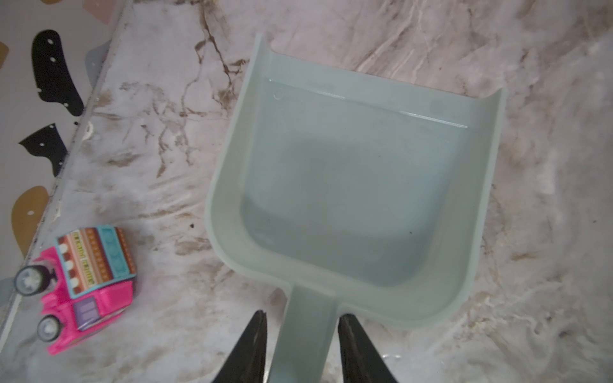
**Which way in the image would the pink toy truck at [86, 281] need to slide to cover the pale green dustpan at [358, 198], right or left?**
Right.

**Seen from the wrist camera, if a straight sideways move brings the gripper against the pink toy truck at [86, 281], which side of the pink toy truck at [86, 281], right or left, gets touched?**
Right.

